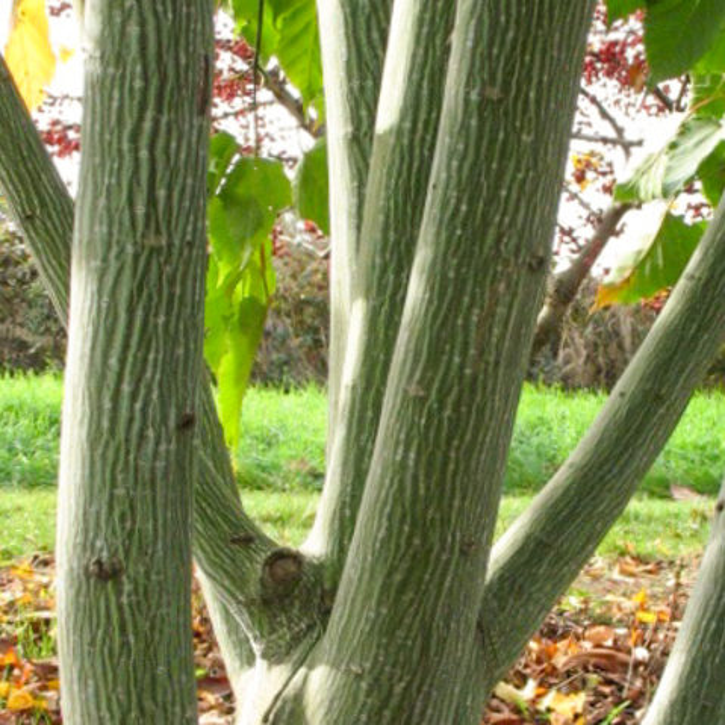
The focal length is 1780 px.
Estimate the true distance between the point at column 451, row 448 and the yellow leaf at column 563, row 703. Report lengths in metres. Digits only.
0.76

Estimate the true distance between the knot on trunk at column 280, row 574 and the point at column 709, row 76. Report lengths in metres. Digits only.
0.56

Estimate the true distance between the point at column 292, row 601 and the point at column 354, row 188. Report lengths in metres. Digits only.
0.33

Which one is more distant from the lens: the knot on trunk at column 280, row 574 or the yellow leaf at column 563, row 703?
yellow leaf

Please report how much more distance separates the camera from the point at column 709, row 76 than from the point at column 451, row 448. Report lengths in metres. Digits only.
0.31

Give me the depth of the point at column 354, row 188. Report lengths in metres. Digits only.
1.41

